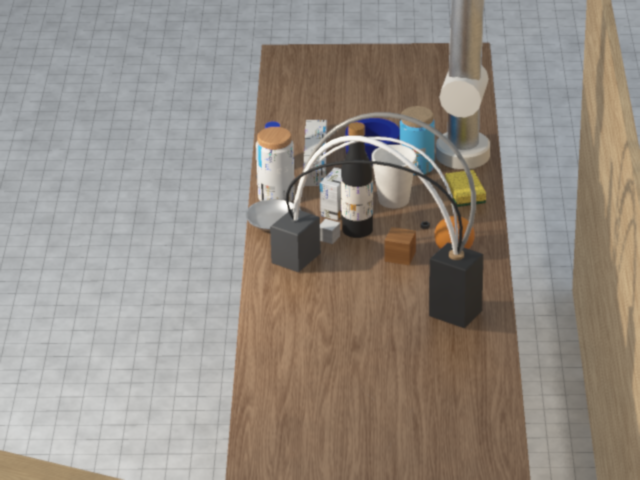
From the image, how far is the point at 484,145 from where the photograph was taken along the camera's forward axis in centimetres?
458.7

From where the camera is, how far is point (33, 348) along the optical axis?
5.240 m

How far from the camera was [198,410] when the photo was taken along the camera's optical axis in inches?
198.12

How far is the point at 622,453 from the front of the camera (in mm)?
4296

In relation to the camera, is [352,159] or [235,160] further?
[235,160]

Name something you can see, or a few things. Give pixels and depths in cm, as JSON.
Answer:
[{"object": "jar", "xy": [419, 136], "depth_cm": 450.5}, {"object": "bowl", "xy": [267, 213], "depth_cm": 444.6}]

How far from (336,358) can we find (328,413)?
0.526ft

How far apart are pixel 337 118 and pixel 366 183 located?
0.471 m

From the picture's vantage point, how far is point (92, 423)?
500.0cm

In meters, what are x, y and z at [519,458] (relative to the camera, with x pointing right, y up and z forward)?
(0.333, -0.365, 3.802)

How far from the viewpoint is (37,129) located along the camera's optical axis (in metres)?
6.076

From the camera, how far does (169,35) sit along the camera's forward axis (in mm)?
6507

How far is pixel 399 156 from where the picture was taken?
159.57 inches

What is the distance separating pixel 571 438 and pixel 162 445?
0.885 m

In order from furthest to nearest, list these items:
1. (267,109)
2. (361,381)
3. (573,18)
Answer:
(573,18), (267,109), (361,381)

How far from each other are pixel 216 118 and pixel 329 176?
1726 mm

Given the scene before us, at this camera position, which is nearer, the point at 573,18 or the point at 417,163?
the point at 417,163

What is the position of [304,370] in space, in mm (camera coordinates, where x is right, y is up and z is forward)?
(-27, -230, 4020)
